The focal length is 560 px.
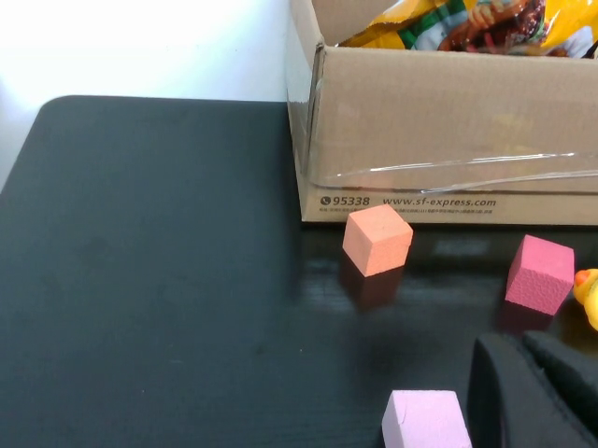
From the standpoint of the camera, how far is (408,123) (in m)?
0.404

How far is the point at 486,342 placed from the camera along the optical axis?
0.355 ft

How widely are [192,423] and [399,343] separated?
14.5cm

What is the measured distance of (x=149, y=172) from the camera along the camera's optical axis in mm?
512

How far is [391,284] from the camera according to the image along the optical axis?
0.425 m

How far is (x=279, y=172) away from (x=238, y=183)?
0.140 ft

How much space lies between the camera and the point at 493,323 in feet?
1.323

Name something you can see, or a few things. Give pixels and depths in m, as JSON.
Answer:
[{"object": "purple block", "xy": [425, 421], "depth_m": 0.304}]

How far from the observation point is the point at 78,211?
46.2cm

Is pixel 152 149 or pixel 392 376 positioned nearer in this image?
pixel 392 376

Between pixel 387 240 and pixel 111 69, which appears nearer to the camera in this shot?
pixel 387 240

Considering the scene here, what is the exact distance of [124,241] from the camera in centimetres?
43.9

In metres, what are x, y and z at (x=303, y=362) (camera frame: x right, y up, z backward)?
(0.005, -0.084, -0.363)

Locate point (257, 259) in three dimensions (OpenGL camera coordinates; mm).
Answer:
(-29, -21, -435)

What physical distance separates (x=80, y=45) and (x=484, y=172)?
0.415m

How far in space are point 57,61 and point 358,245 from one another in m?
0.381

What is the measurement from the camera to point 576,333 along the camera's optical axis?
40.3 centimetres
